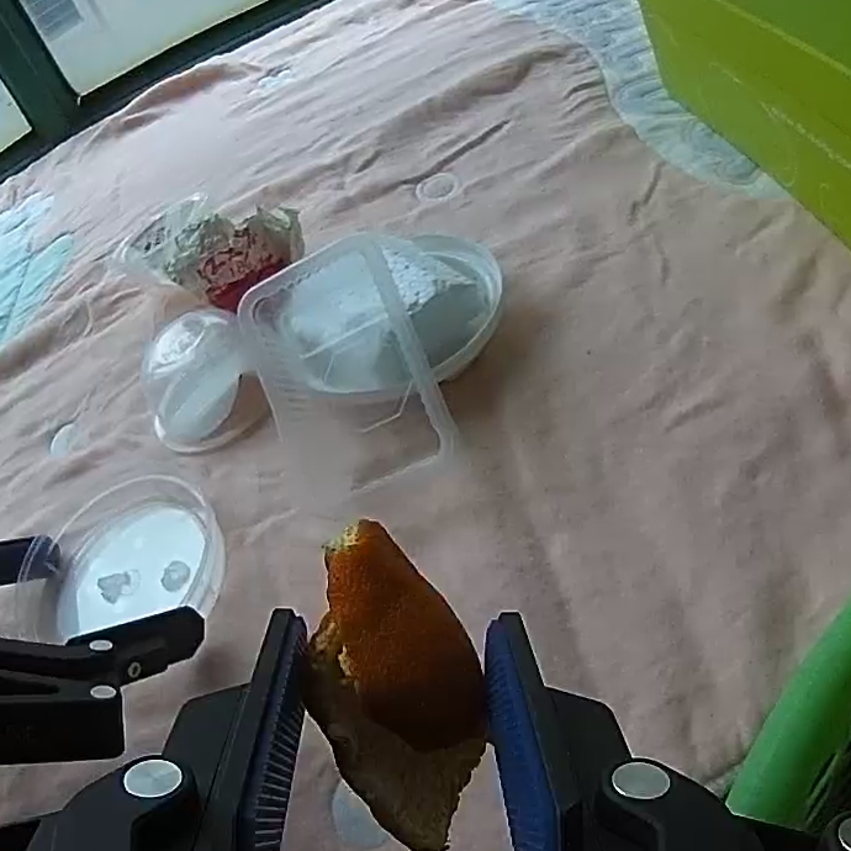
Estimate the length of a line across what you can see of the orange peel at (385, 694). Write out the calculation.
True size ≈ 2.7 cm
Endpoints: (318, 728), (475, 650)
Size in the image = √((475 - 318)² + (728 - 650)²) = 175 px
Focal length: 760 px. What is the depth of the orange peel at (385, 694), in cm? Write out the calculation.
Depth = focal length × true size / size in the image = 760 × 2.7 / 175 = 11.7 cm
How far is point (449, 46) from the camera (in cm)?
50.3
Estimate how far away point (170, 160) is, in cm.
53.8
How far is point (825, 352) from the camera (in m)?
0.238
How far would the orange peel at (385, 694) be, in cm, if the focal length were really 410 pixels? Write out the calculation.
Depth = focal length × true size / size in the image = 410 × 2.7 / 175 = 6.3 cm
